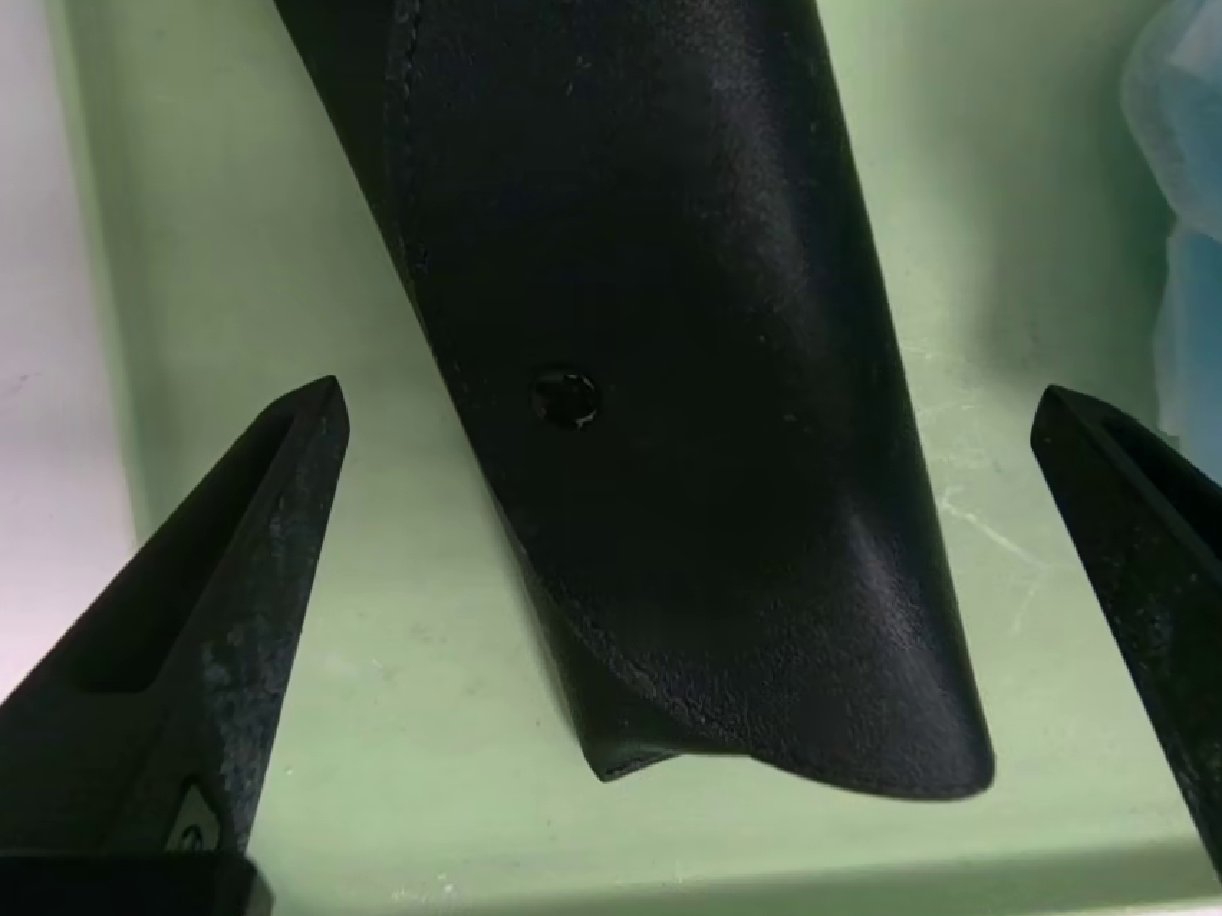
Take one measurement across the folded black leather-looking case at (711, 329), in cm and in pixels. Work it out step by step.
Physical span ≈ 6.5 cm
Edge pixels: (449, 394), (883, 288)
Apparent span = √((883 − 449)² + (394 − 288)²) = 447 px
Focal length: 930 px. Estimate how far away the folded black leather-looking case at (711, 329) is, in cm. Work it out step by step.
Depth = focal length × physical span / apparent span = 930 × 6.5 / 447 = 13.5 cm
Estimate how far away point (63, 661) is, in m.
0.075
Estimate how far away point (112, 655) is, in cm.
7.7
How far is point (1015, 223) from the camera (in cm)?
16.6
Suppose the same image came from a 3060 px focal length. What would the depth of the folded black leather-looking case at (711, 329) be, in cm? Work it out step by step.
Depth = focal length × physical span / apparent span = 3060 × 6.5 / 447 = 44.5 cm
